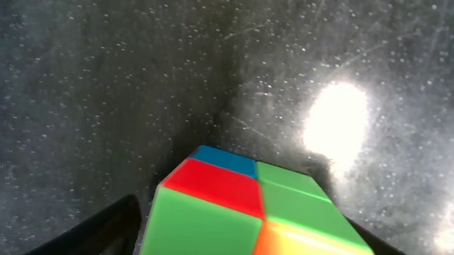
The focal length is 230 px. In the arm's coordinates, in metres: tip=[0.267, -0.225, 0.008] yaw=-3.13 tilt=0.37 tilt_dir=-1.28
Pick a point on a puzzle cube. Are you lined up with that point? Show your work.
Puzzle cube: pixel (242, 212)
Going straight down, the gripper lands at: (228, 194)
Gap right in the picture ≈ 0.008 m
Gap up in the picture ≈ 0.015 m, after correcting for the viewing angle (in raw pixels, the point is below the landing spot)
Picture right, in the arm's axes = (cos(yaw), sin(yaw)) = (cos(-3.13), sin(-3.13)) = (-1.000, -0.012)
Picture up, in the arm's axes = (-sin(yaw), cos(yaw)) = (0.012, -1.000)
Move = gap right × picture right + gap up × picture up = 0.008 × (-1.000, -0.012) + 0.015 × (0.012, -1.000) = (-0.008, -0.015) m
New position = tip + move = (0.267, -0.225) + (-0.008, -0.015) = (0.259, -0.240) m
Distance to move = √((-0.008)² + (-0.015)²) = 0.017 m
Lined up (within 0.02 m)? 0.017 < 0.02, so yes
